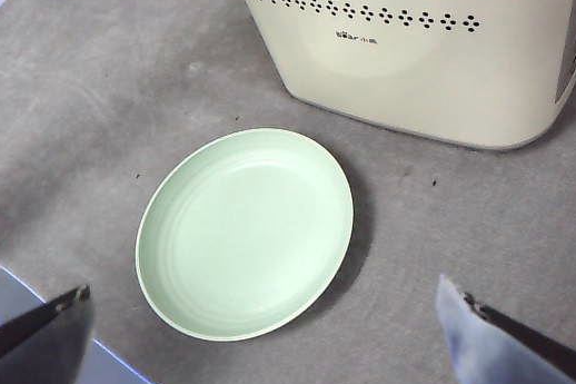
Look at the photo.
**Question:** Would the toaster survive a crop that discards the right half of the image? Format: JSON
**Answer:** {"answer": "no"}

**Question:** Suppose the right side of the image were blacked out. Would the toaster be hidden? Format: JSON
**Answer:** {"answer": "yes"}

